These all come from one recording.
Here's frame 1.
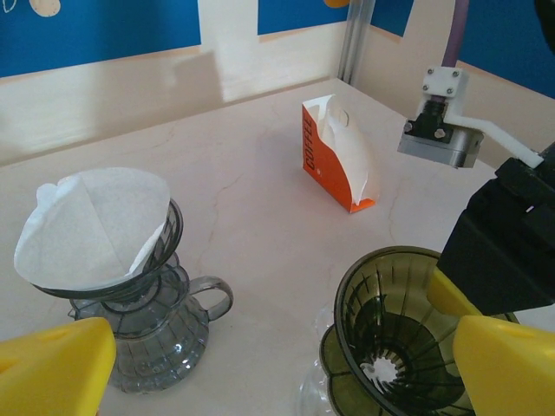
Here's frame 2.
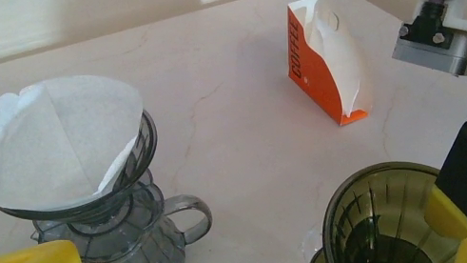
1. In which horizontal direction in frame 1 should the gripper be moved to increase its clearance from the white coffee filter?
right
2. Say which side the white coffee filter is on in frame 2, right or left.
left
